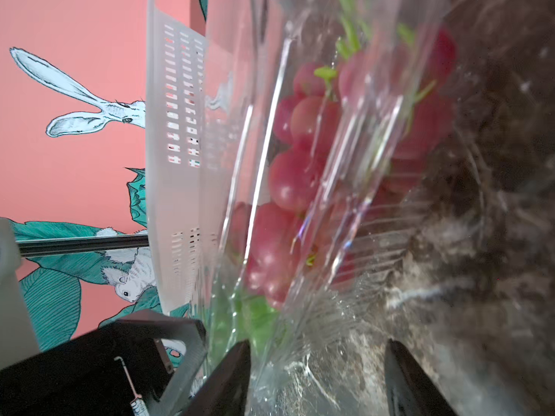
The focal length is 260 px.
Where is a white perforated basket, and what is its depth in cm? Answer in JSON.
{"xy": [175, 45], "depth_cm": 24.6}
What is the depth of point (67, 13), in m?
0.313
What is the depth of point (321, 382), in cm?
18.7
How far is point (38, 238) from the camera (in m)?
0.723
